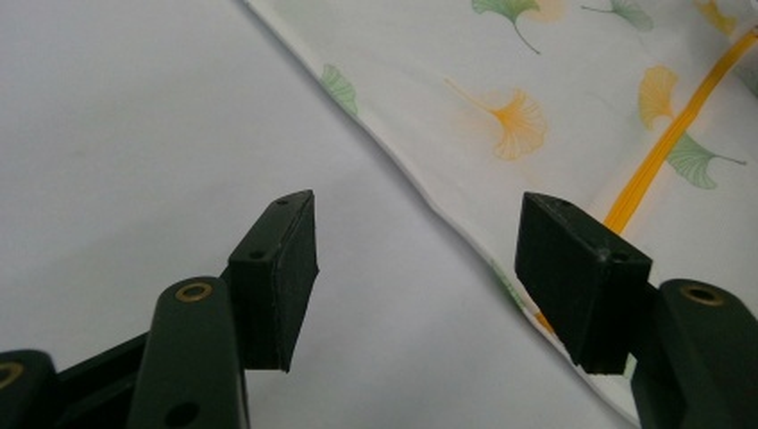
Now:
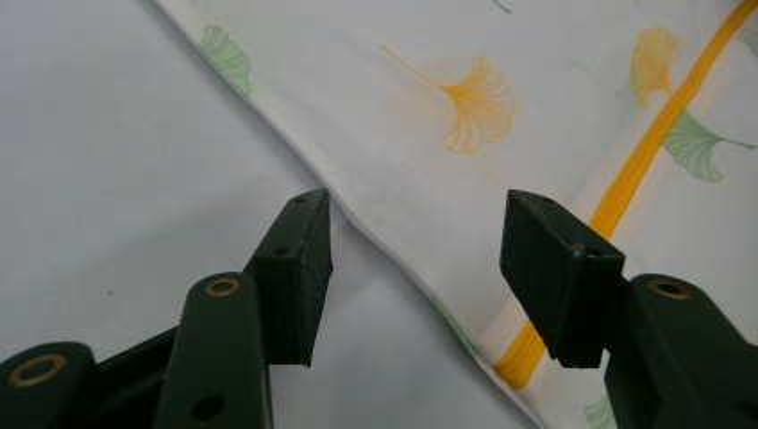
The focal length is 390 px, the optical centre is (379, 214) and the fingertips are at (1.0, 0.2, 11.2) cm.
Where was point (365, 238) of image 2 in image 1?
[441, 219]
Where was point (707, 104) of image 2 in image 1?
[703, 127]
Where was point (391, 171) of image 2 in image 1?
[457, 171]
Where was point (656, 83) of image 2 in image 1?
[661, 110]
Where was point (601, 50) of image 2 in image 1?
[614, 84]
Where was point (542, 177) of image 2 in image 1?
[568, 181]
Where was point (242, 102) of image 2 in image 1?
[350, 120]
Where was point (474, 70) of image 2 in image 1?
[514, 98]
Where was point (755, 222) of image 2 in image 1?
[746, 223]
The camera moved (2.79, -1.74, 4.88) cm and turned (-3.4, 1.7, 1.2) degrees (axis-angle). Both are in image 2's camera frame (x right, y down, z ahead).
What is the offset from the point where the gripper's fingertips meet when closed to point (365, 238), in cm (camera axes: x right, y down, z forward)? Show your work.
Same point in image 1: (441, 219)
Lens distortion: small
Without the rotation = (441, 219) rotated by (3.4, -1.7, -1.2) degrees = (429, 195)
Shift in x = 429 - 365 = 64 px
Pixels from centre = 429 - 379 = 50 px
Depth = (focal length * move right - pixels from centre * move ahead) / shift = (390 * 2.79 - 50 * 4.88) / 64 = (1088.1 - 244) / 64 = 844.1 / 64 = 13.2 cm
Right of the camera = (x - centre x) * depth / focal length = (365 - 379) * 13.2 / 390 = -0.5 cm
Down from the camera = (y - centre y) * depth / focal length = (238 - 214) * 13.2 / 390 = 0.8 cm
From the fingertips = (right, down, depth) - fingertips = (-0.5, 0.8, 13.2) - (1.0, 0.2, 11.2) = (-1.5, 0.6, 2.0) cm
Between the fingers? no
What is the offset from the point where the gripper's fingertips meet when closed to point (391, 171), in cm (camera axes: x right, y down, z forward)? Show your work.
Same point in image 1: (457, 171)
Lens distortion: small
Without the rotation = (457, 171) rotated by (3.4, -1.7, -1.2) degrees = (444, 146)
Shift in x = 444 - 391 = 53 px
Pixels from centre = 444 - 379 = 65 px
Depth = (focal length * move right - pixels from centre * move ahead) / shift = (390 * 2.79 - 65 * 4.88) / 53 = (1088.1 - 317.2) / 53 = 770.9 / 53 = 14.5 cm
Right of the camera = (x - centre x) * depth / focal length = (391 - 379) * 14.5 / 390 = 0.4 cm
Down from the camera = (y - centre y) * depth / focal length = (171 - 214) * 14.5 / 390 = -1.6 cm
From the fingertips = (right, down, depth) - fingertips = (0.4, -1.6, 14.5) - (1.0, 0.2, 11.2) = (-0.6, -1.8, 3.3) cm
Between the fingers? no
